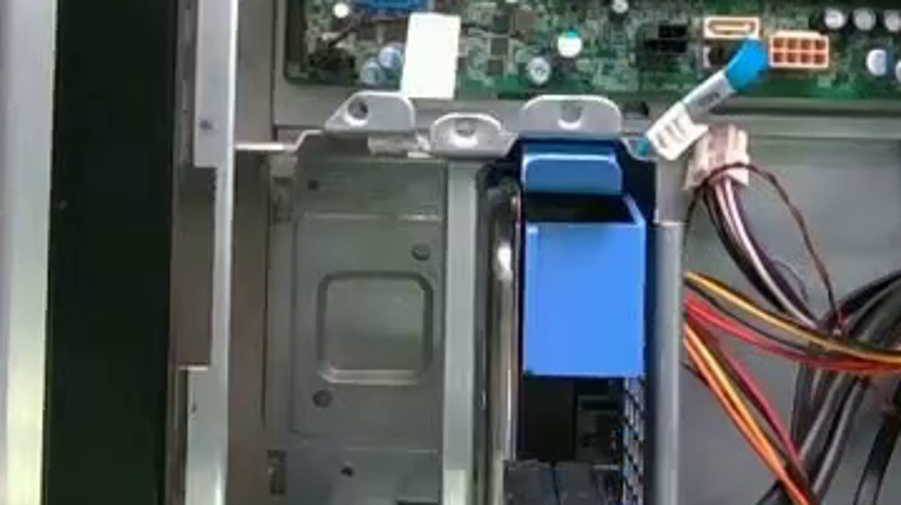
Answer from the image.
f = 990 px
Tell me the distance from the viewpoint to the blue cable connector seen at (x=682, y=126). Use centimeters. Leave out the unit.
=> 26.9
